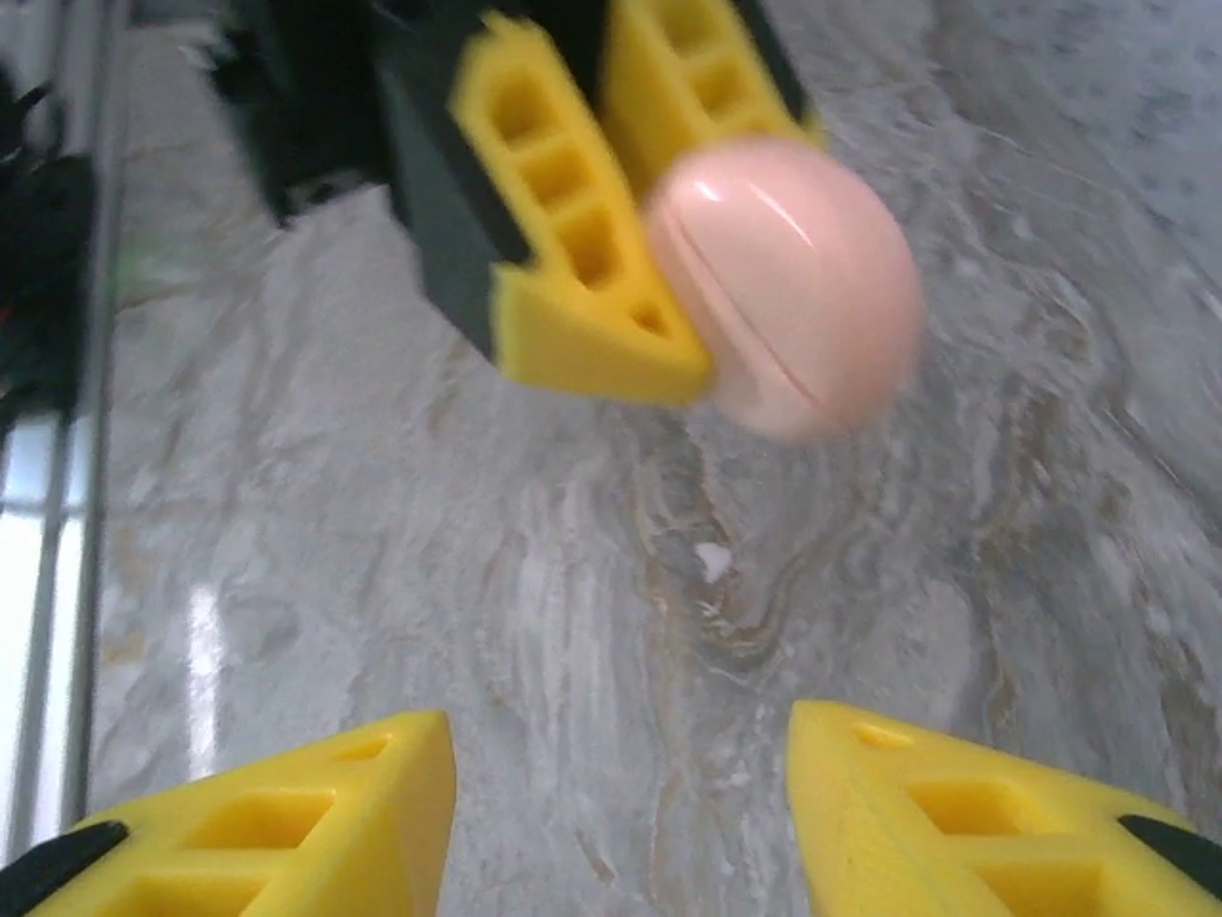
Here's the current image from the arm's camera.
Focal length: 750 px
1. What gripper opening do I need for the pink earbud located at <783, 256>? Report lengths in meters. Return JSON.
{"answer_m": 0.033}
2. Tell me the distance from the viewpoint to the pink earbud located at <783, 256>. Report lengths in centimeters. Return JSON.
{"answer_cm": 10.5}
